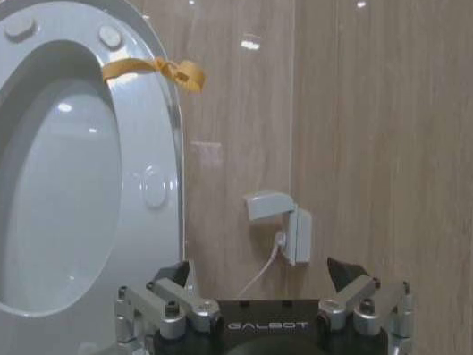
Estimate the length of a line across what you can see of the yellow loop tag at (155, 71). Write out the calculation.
Real size ≈ 15.0 cm
Edges: (104, 65), (203, 78)
Size in the image = √((203 − 104)² + (78 − 65)²) = 100 px
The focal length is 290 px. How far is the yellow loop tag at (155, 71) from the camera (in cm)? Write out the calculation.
Depth = focal length × real size / size in the image = 290 × 15.0 / 100 = 43.5 cm
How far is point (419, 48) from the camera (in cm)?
38.4
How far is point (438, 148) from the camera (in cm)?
35.3
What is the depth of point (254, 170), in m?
0.74
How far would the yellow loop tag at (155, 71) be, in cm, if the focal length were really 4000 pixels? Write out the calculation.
Depth = focal length × real size / size in the image = 4000 × 15.0 / 100 = 600.0 cm
